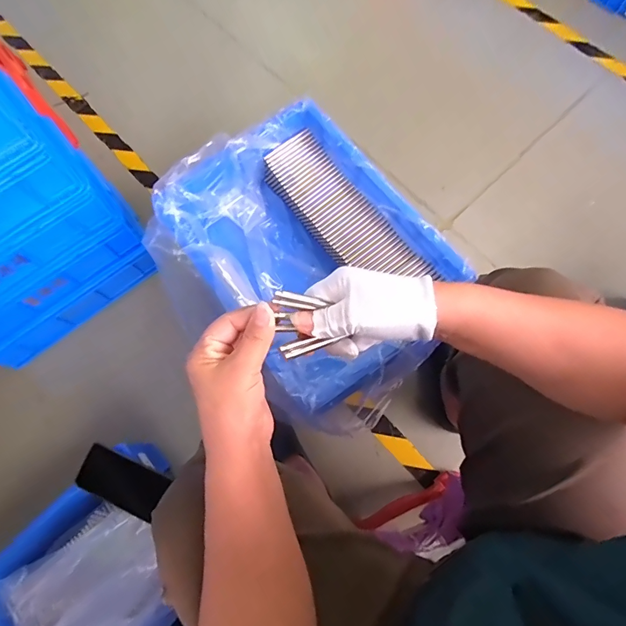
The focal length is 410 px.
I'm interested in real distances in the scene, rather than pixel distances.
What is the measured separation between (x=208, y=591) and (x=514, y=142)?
1381 mm

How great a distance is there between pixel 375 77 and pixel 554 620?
5.137 ft

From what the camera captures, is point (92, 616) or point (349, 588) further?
point (92, 616)

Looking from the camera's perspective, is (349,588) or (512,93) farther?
(512,93)

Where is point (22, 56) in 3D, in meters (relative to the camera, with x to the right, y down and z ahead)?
(-0.768, -0.679, 1.076)

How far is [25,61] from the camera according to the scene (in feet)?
3.52

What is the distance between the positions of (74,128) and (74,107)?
7.7cm

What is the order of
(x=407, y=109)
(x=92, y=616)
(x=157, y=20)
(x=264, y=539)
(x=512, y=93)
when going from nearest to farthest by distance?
(x=264, y=539) < (x=92, y=616) < (x=157, y=20) < (x=512, y=93) < (x=407, y=109)

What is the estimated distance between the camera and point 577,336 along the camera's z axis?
0.32 meters

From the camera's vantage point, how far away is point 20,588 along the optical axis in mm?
660

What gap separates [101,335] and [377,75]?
1230mm

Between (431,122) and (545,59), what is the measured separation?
387 millimetres

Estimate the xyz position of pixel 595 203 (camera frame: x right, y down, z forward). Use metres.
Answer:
(0.647, -0.251, 0.934)

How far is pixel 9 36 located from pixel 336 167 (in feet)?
3.66

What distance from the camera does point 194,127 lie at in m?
1.05

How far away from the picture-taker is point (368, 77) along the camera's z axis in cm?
143.8

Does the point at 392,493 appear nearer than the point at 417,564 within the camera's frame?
No

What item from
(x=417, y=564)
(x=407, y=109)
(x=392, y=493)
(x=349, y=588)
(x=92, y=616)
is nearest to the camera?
(x=349, y=588)

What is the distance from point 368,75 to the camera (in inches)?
56.43

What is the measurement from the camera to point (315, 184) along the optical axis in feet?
2.24

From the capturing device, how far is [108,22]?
38.18 inches

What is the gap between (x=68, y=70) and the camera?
103.5 cm

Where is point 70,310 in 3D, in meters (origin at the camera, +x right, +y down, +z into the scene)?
(-0.510, -0.005, 0.856)
